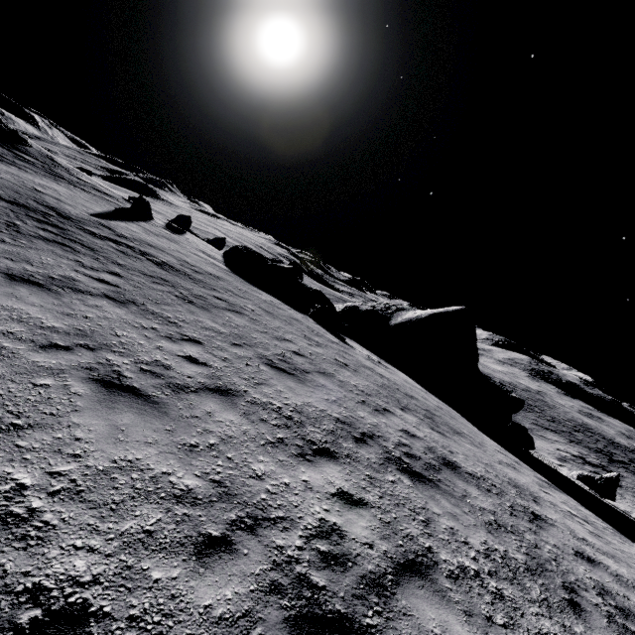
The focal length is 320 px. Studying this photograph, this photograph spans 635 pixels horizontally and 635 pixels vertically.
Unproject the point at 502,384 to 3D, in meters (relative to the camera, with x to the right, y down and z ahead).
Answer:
(36.08, 13.06, 61.91)

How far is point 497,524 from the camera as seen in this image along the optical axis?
248 inches

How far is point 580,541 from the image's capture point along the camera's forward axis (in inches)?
293

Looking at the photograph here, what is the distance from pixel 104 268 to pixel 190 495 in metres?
8.58

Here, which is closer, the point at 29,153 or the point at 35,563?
the point at 35,563

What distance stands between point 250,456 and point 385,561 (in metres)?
2.26

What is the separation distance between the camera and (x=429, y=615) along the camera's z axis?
363cm

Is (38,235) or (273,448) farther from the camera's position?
(38,235)

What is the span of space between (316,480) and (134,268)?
973cm

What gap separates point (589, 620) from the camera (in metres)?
4.84

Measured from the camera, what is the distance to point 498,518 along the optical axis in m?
6.54

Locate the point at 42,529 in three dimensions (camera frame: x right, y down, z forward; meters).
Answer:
(-2.37, 1.82, 2.73)

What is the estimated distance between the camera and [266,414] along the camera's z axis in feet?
20.0

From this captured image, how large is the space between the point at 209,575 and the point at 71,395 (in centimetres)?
302

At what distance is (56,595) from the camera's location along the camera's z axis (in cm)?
238

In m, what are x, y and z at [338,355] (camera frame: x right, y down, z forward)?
(0.87, 1.56, 13.00)

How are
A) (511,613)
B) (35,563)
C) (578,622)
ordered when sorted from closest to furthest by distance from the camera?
(35,563), (511,613), (578,622)

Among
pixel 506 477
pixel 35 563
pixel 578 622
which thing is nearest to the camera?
pixel 35 563

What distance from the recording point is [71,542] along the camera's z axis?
2740mm

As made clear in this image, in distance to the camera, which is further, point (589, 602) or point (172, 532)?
point (589, 602)

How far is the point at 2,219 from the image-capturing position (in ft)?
31.5

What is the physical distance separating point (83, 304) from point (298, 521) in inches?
251

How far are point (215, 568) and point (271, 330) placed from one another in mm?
8610
